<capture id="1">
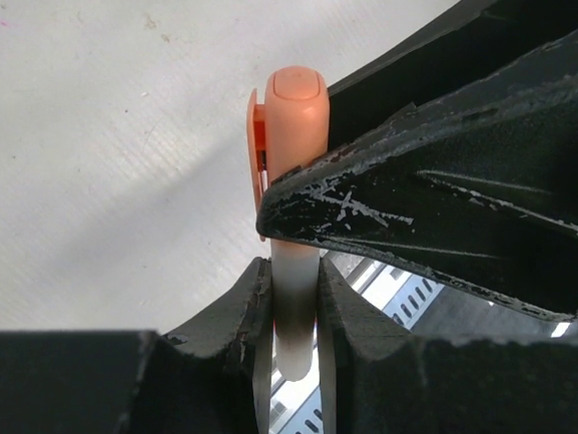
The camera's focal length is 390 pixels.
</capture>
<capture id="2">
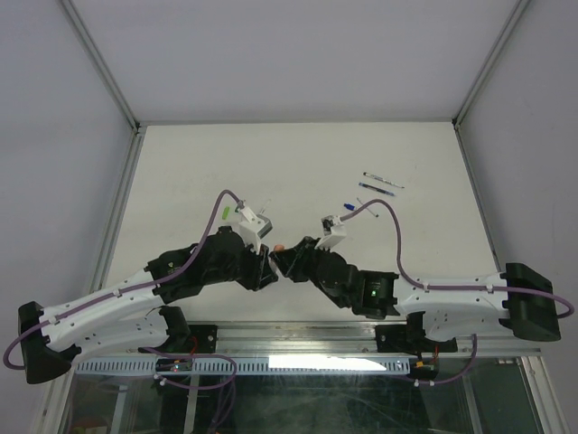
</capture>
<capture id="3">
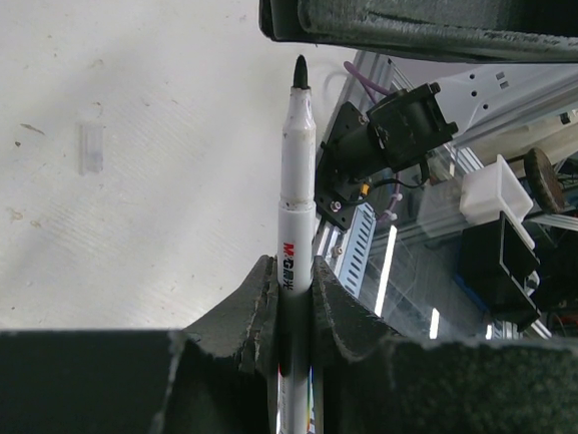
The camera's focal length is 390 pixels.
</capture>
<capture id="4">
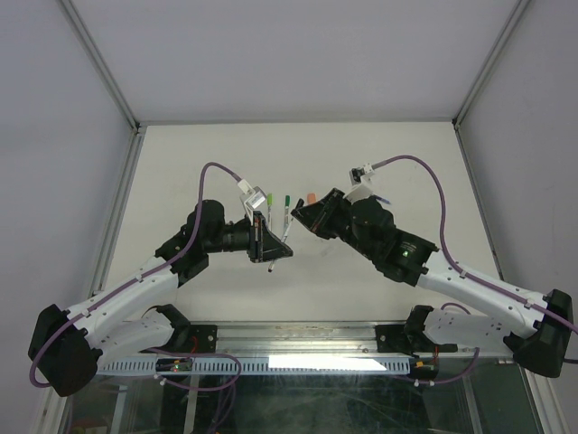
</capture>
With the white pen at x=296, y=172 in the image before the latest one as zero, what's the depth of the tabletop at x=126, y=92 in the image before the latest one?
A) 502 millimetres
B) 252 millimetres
B) 252 millimetres
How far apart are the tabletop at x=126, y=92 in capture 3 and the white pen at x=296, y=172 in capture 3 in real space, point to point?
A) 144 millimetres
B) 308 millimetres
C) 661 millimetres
B) 308 millimetres
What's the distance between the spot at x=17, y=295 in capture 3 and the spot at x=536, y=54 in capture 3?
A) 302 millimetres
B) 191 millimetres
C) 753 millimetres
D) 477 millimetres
A) 302 millimetres
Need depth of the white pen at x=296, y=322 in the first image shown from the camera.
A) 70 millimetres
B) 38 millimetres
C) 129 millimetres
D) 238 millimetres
C) 129 millimetres
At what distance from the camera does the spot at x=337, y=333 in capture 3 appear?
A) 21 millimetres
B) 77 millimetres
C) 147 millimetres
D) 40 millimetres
B) 77 millimetres
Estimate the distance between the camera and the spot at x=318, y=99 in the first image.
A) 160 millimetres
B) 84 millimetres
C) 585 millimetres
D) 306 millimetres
B) 84 millimetres
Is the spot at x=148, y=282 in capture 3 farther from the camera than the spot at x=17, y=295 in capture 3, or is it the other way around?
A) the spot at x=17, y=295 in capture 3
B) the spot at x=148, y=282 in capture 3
B) the spot at x=148, y=282 in capture 3
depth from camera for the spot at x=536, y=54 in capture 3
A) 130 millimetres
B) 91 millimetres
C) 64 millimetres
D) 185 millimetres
B) 91 millimetres
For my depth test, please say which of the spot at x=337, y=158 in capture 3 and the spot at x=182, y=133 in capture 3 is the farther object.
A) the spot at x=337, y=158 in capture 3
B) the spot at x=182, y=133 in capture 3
A) the spot at x=337, y=158 in capture 3
